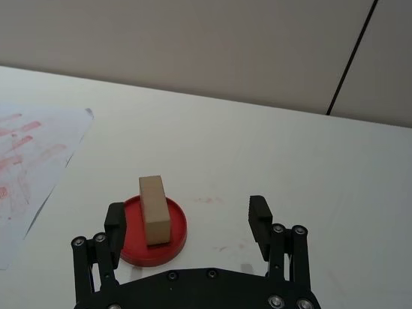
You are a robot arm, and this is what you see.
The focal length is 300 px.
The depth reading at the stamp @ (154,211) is 22.6cm.
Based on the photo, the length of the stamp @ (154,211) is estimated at 5.5cm.
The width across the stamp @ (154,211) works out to 2.0cm.
